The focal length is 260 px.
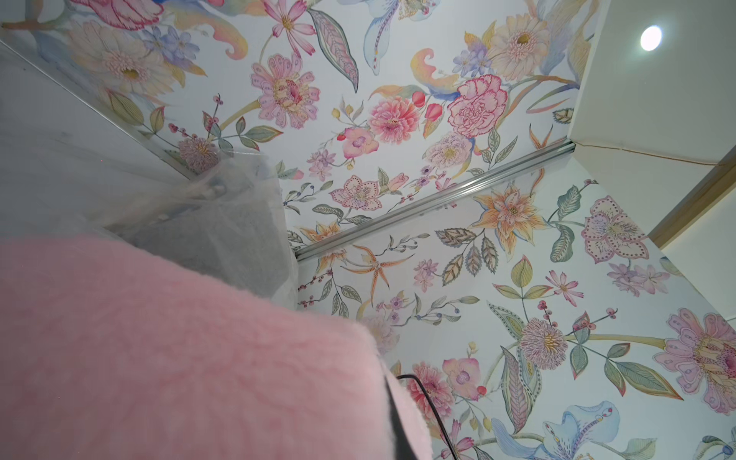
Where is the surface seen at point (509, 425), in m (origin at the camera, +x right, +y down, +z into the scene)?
(0.311, 0.403, 0.553)

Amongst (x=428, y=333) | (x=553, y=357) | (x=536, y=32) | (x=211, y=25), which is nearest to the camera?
(x=211, y=25)

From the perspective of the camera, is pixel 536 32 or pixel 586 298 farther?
pixel 586 298

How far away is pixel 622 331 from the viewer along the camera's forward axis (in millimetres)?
553

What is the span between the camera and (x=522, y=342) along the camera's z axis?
24.08 inches

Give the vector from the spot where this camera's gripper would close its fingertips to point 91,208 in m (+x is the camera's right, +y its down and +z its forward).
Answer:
(-0.420, -0.074, 0.299)

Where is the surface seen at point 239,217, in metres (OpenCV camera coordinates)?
(-0.221, -0.013, 0.457)

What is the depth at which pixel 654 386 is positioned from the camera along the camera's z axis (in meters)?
0.499

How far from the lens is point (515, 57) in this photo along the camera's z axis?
57.0 centimetres

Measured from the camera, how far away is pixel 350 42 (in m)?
0.498

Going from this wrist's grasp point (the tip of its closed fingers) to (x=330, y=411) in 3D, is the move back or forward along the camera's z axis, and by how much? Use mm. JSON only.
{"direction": "back", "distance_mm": 37}

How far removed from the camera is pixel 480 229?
0.780m

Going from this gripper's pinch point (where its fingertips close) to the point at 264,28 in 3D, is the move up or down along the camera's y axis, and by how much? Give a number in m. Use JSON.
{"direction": "up", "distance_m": 0.378}

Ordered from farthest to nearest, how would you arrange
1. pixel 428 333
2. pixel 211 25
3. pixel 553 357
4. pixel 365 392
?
pixel 428 333
pixel 553 357
pixel 211 25
pixel 365 392

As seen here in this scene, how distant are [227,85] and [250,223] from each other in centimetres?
27.0

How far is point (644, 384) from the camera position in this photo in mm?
506

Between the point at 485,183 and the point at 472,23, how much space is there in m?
0.442

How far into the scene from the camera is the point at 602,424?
50.3cm

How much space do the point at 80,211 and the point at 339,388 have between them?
0.524 meters

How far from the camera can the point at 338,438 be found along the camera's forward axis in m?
0.060

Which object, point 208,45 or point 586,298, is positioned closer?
point 208,45

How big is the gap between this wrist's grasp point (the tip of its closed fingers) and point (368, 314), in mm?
723

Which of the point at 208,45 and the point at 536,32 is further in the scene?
the point at 536,32

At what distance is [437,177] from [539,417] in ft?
1.970

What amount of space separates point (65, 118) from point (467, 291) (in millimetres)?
876

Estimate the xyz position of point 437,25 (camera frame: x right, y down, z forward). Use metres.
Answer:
(0.141, -0.362, 0.500)

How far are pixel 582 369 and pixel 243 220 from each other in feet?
2.459
